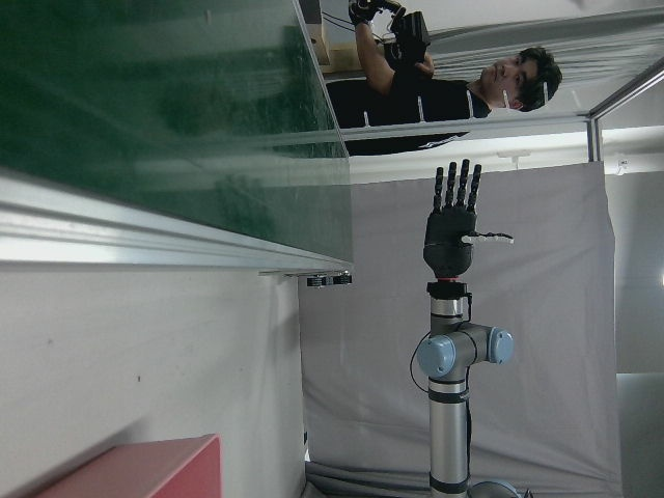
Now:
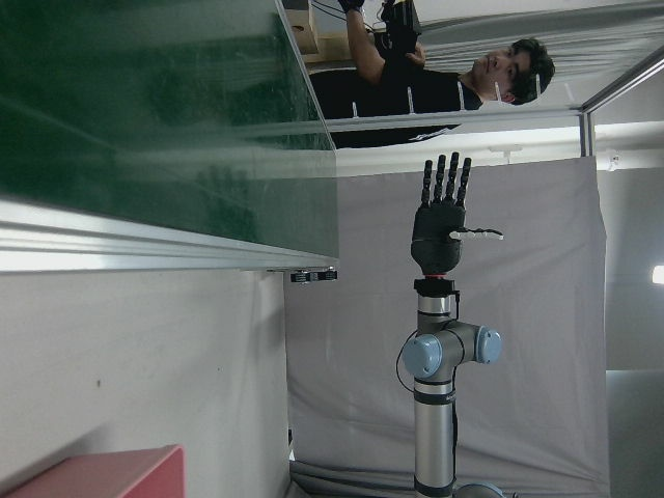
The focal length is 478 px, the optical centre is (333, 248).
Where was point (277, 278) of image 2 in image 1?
[292, 283]
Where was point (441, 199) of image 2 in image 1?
[452, 205]
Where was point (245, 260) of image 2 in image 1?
[283, 262]
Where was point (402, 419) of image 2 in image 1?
[415, 421]
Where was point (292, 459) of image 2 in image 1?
[307, 459]
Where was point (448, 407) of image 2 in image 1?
[462, 405]
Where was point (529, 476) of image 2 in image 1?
[542, 477]
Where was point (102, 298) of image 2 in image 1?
[141, 299]
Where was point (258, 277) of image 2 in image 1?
[276, 282]
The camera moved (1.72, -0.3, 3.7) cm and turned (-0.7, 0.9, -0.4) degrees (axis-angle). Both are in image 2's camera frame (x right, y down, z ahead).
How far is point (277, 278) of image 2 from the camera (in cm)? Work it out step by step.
In image 1: (292, 283)
Lens distortion: small
Without the rotation = (292, 283) rotated by (0.7, -0.9, 0.4) degrees = (284, 277)
Disparity in x = 284 - 277 = 7 px, too small to triangulate
Depth by eye ~ 140.8 cm
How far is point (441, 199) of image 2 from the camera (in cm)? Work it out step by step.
In image 1: (452, 205)
Lens distortion: small
Without the rotation = (452, 205) rotated by (0.7, -0.9, 0.4) degrees = (445, 200)
Disparity in x = 445 - 441 = 4 px, too small to triangulate
Depth by eye ~ 107.9 cm
